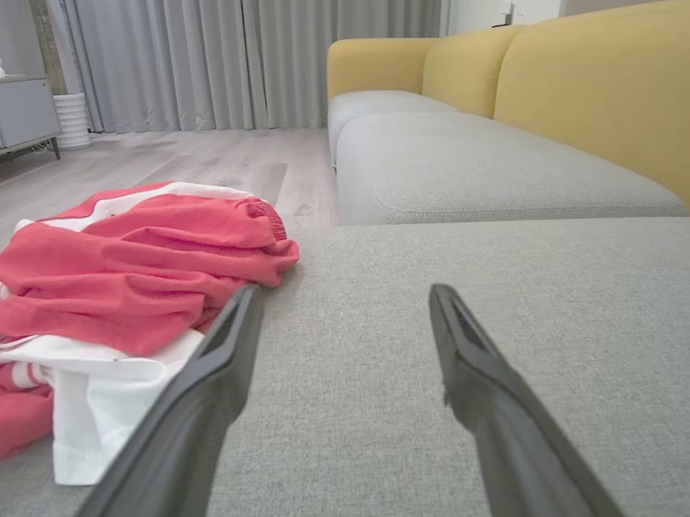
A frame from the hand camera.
nearer item, the garment @ column 125, row 285 vs the point at column 275, row 169: garment @ column 125, row 285
nearer item, the point at column 84, row 317 vs the point at column 4, row 448: point at column 4, row 448
nearer item, the point at column 578, row 368 vs the point at column 185, row 4: point at column 578, row 368
nearer item, the point at column 457, row 86 vs the point at column 63, row 23: point at column 457, row 86
